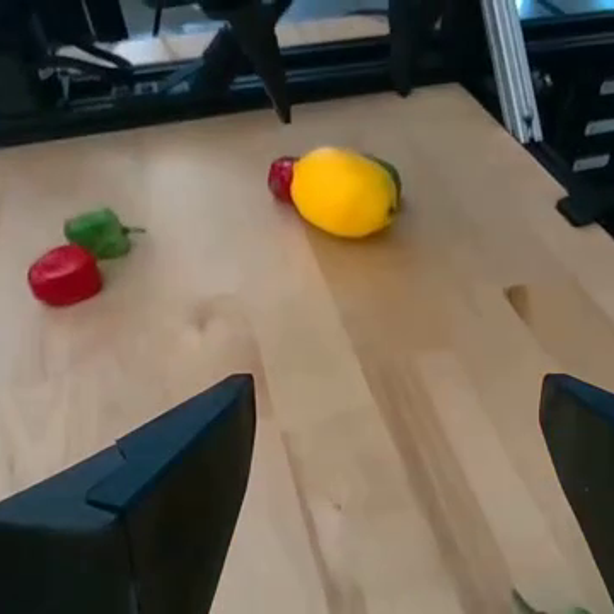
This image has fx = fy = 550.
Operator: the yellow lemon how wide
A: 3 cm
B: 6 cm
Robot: B
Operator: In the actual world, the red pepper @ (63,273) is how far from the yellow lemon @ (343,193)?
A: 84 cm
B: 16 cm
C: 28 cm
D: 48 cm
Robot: B
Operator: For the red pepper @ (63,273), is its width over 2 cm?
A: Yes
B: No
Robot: A
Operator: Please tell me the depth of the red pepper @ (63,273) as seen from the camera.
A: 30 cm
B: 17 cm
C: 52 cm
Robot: A
